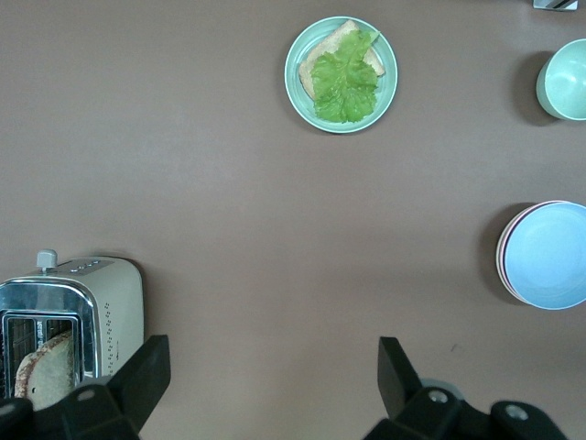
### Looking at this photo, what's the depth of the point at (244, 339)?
0.677 metres

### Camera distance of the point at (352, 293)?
0.674 metres

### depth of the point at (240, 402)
0.690 metres

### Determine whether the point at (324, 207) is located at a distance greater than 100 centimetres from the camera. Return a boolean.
false

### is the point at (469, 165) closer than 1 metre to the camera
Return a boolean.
true

